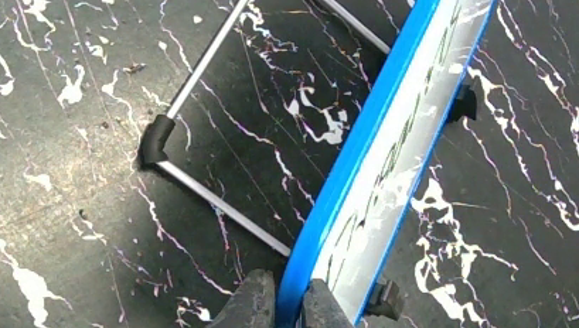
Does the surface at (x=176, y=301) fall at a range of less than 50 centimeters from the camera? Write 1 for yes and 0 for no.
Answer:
1
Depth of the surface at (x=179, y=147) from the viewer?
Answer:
32.7 centimeters
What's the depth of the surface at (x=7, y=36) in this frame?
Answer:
29.9 centimeters
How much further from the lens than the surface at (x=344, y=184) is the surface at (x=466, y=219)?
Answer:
27.4 centimeters
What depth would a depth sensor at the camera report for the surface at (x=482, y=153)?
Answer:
42.9 centimeters
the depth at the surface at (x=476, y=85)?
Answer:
43.7 centimeters
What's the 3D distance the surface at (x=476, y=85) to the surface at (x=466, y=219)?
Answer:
9.8 centimeters
